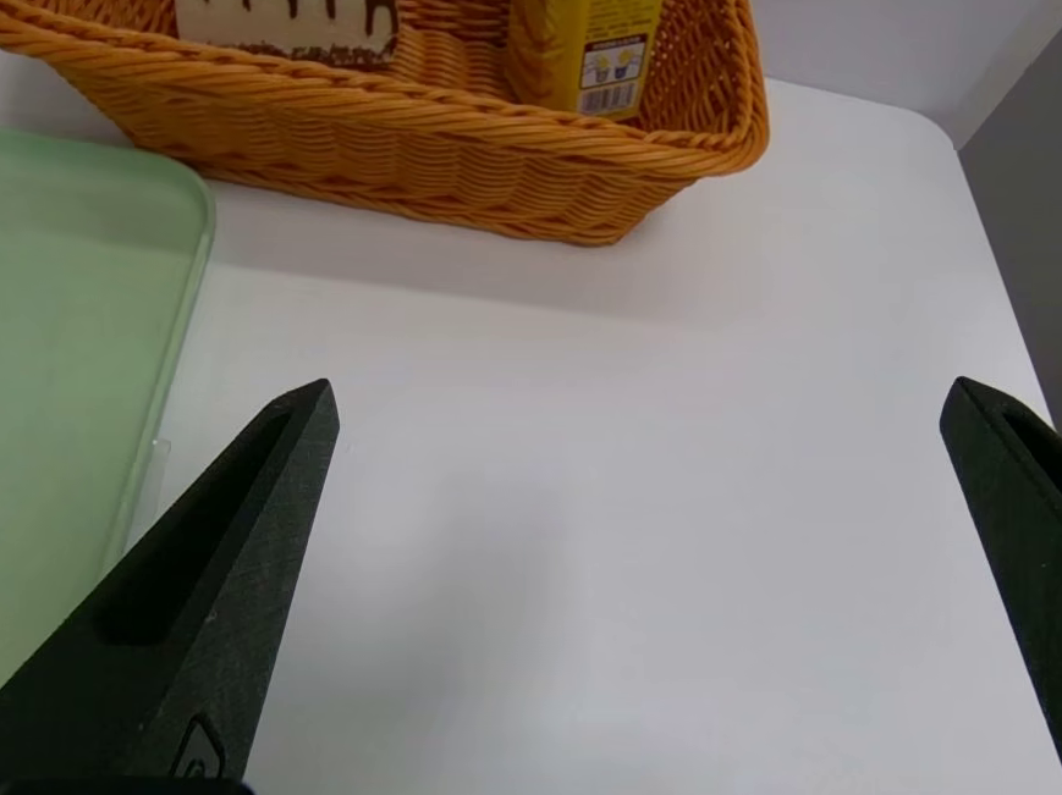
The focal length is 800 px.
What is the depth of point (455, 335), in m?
0.34
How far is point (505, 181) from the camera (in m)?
0.33
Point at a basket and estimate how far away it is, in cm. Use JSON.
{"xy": [412, 142], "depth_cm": 30.3}
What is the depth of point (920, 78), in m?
0.49
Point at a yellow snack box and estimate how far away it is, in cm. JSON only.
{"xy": [581, 34], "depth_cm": 34.6}
